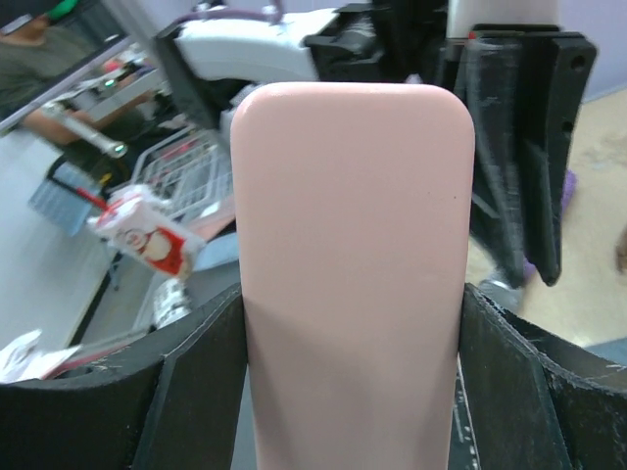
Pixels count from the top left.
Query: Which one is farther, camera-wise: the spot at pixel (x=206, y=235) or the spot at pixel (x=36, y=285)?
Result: It would be the spot at pixel (x=36, y=285).
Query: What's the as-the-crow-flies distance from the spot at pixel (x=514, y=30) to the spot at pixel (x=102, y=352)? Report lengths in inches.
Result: Roughly 32.8 in in a straight line.
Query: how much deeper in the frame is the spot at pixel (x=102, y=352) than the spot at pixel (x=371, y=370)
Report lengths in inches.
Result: Just about 26.5 in.
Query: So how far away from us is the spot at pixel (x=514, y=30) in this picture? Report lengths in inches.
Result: 8.1 in, roughly.
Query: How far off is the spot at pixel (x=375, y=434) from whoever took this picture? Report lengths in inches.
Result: Depth: 5.5 in.
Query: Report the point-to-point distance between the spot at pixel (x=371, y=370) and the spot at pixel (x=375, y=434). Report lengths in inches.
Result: About 1.0 in.
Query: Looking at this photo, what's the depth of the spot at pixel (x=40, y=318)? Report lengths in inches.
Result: It's 101.2 in away.
